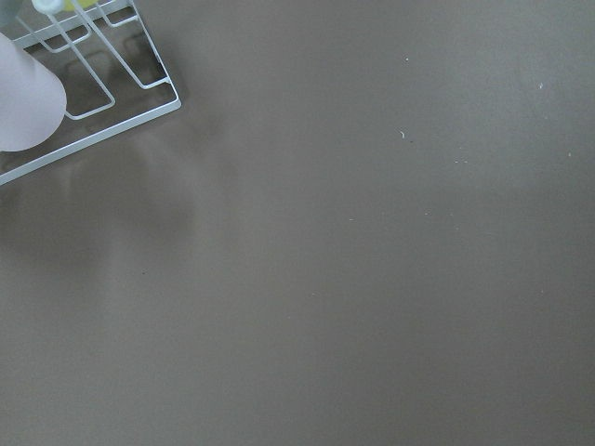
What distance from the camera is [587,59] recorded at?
0.47 metres

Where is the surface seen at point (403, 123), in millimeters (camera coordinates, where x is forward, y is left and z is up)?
(446, -108, 106)

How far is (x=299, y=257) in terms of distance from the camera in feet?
1.35

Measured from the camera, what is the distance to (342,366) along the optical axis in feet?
1.29

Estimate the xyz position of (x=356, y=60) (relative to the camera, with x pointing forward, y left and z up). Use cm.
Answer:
(45.8, -6.2, 17.4)

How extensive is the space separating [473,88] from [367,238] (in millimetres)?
201

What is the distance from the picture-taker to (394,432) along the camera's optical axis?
1.257 ft

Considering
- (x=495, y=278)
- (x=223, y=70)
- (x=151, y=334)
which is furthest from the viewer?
(x=223, y=70)

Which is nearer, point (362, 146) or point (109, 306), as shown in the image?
point (109, 306)

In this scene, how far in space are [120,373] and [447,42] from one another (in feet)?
1.53

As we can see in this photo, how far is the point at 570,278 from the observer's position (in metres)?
0.42

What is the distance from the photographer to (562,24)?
481 mm

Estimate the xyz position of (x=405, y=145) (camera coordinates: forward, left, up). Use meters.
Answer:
(0.441, -0.110, 0.082)

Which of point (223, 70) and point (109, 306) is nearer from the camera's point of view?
point (109, 306)

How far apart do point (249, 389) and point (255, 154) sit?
222 mm

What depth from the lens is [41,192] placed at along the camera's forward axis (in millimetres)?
412

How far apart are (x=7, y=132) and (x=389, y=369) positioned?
0.37 meters

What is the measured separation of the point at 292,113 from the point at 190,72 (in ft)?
0.38

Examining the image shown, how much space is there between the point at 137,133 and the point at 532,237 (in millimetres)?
404

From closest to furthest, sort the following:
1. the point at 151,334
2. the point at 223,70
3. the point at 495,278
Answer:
1. the point at 151,334
2. the point at 495,278
3. the point at 223,70

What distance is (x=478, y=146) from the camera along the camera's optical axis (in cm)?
44.4

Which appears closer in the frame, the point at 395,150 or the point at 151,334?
the point at 151,334

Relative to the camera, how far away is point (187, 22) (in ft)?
1.50
